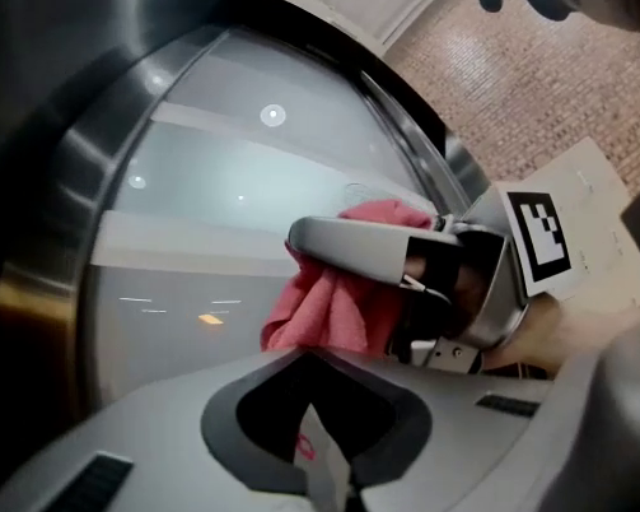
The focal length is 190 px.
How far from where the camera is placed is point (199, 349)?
0.127 m

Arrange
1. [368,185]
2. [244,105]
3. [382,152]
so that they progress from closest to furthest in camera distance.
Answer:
[244,105] < [368,185] < [382,152]

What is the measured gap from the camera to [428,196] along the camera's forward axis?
0.563 m

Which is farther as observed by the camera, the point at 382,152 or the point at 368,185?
the point at 382,152

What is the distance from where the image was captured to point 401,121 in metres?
0.650

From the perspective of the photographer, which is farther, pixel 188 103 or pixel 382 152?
pixel 382 152

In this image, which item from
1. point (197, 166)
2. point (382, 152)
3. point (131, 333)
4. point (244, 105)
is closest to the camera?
point (131, 333)

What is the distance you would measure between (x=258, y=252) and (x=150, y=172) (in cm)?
14.7

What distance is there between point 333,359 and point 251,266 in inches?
4.87

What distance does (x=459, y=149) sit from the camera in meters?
1.304

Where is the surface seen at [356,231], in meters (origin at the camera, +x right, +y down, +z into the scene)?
(0.020, -0.014, 0.105)

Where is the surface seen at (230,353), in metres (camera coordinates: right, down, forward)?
(-0.073, 0.083, 0.141)

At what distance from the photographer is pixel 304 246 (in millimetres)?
114

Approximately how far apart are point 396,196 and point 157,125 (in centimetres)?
47.3

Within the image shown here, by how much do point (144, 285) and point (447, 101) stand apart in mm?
3222

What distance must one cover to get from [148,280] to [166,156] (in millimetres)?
144

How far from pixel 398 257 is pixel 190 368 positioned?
16.8cm

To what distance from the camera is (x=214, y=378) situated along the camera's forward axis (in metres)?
0.063

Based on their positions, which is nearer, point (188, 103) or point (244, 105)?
point (188, 103)

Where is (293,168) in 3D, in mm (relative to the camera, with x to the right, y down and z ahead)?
(-38, -130, 268)

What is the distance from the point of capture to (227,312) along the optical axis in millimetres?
151

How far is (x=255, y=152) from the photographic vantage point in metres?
0.239

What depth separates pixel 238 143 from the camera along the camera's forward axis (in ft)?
0.747
